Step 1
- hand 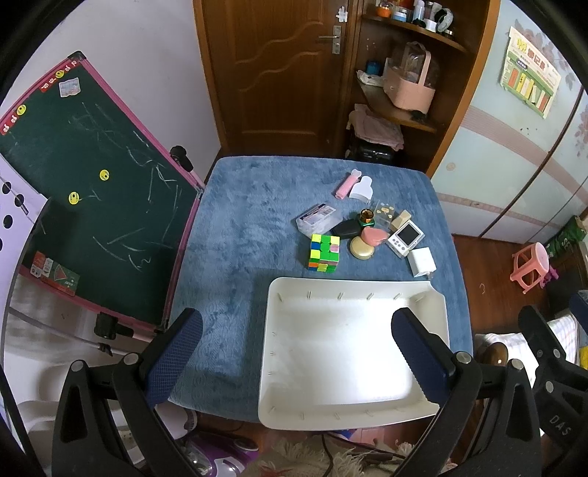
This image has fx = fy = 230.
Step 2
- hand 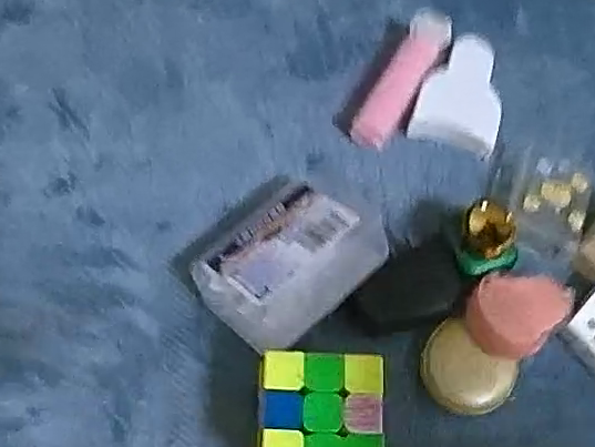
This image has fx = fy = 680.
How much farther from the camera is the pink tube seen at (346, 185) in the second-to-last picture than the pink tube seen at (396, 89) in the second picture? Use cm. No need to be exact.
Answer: 14
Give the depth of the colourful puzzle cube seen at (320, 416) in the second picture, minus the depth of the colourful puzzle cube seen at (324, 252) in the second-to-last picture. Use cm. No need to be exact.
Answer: -12
